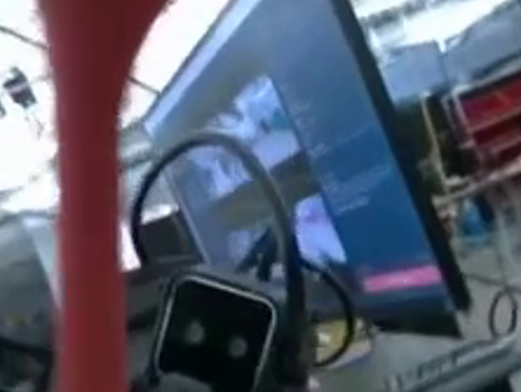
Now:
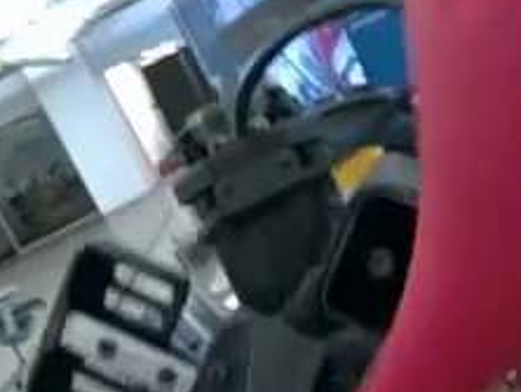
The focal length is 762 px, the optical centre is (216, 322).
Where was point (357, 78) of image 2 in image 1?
[338, 258]
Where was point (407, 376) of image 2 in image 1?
moved
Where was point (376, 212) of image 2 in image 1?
moved
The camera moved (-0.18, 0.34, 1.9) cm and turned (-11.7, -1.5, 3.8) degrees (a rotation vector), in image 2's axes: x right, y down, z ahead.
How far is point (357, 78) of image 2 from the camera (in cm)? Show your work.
Match in image 1: (338, 258)
Lens distortion: small
Corrected for the turn = (338, 258) rotated by (11.7, 1.5, -3.8) degrees = (354, 87)
Shift in y = 87 - 78 = 9 px, too small to triangulate
Depth ≈ 86.7 cm
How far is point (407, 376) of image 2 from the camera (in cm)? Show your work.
Match in image 1: it moved, so can't triangulate
Depth ≈ 10.7 cm
